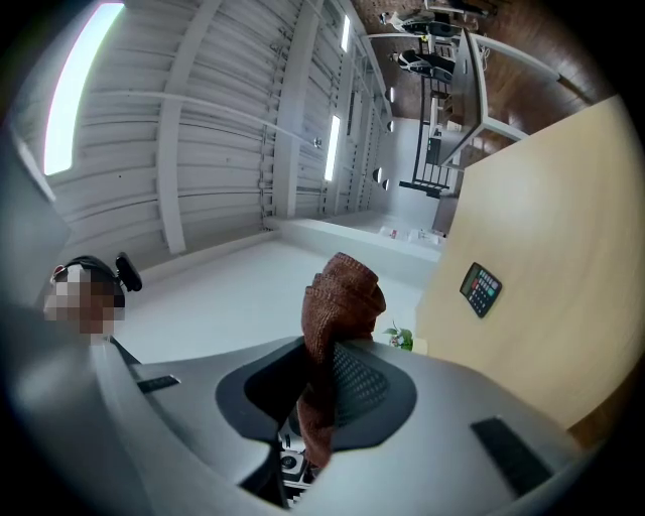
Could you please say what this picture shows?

It shows a wide, fisheye view of an indoor workspace, with a gripper holding a brown cloth near a light wooden table that has a calculator on it.

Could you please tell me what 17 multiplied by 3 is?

It is 51.

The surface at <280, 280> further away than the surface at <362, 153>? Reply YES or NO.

NO

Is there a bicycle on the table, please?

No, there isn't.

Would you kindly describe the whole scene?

The view is a tilted fisheye shot of a large room with a white ceiling of exposed beams and bright strip lights. A brown cloth hangs at the gripper in the foreground, with a pale wooden tabletop to the right and a person wearing a dark cap or headgear, face blurred, at the left. Desks and chairs on a wooden floor can be seen farther away.

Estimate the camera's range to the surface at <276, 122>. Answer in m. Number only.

1.82

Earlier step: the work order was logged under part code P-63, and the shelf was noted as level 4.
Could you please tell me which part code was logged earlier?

The part code logged earlier was P-63.

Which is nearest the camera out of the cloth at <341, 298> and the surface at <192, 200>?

cloth at <341, 298>

